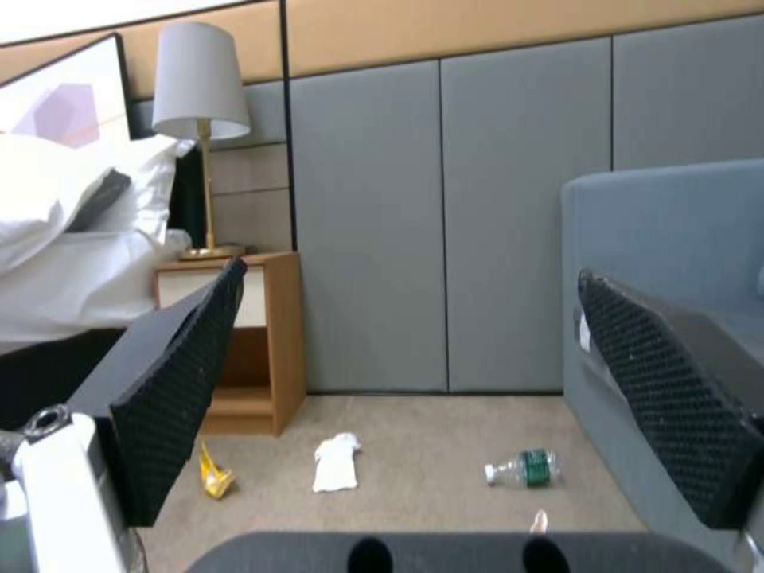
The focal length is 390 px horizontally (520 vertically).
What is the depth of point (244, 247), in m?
1.466
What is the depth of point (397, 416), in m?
1.319
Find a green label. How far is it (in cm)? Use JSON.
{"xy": [537, 466], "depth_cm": 92.6}
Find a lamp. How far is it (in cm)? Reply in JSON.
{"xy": [200, 104], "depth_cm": 122.3}
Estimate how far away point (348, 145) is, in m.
1.413
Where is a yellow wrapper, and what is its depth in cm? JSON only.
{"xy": [216, 478], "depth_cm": 98.6}
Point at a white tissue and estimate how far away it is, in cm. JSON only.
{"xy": [335, 468], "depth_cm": 103.0}
